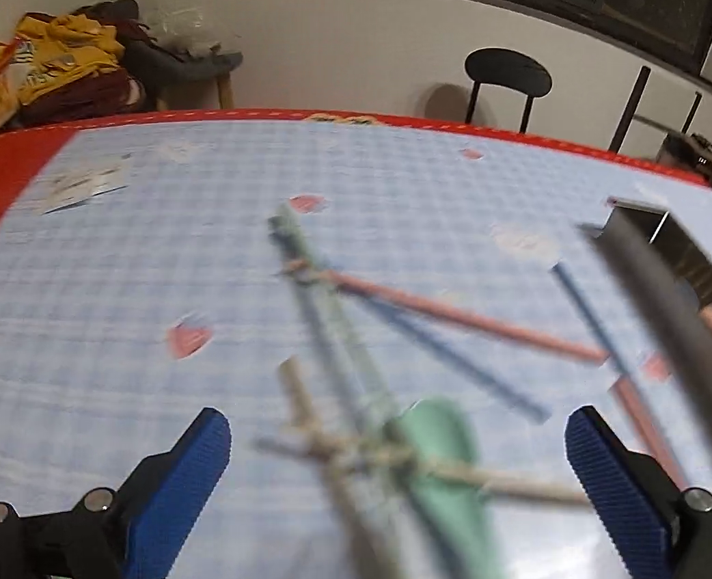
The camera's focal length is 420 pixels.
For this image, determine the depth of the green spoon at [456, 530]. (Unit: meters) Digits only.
0.161
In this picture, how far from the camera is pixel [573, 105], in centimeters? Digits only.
123.2
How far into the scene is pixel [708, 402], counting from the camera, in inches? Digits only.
8.9
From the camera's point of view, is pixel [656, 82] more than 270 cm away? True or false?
False.
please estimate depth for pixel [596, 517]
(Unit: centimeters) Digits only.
17.2
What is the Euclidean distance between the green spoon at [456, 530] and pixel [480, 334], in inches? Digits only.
5.2
